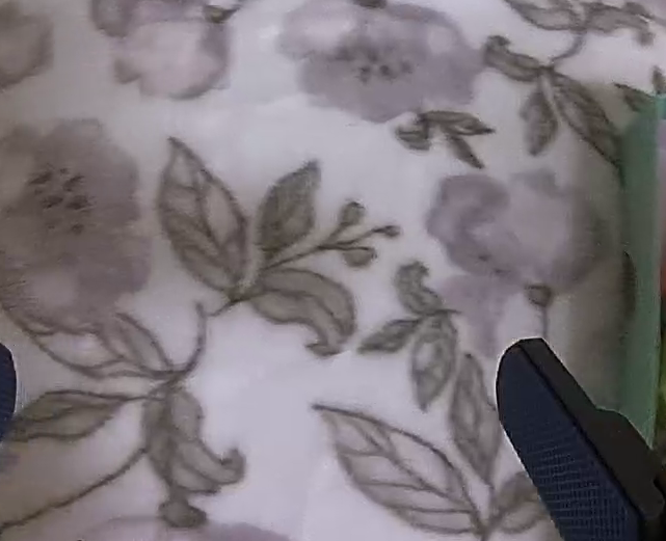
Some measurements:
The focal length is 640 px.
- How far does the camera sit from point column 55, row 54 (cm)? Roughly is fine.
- 21 centimetres.
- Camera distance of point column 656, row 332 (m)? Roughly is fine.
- 0.18 metres.
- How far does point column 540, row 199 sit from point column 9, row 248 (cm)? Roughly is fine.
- 18 centimetres.
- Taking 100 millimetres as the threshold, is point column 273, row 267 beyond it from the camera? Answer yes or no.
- Yes.
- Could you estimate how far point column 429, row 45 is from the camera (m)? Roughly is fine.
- 0.23 metres.
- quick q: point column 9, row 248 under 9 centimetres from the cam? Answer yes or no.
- No.
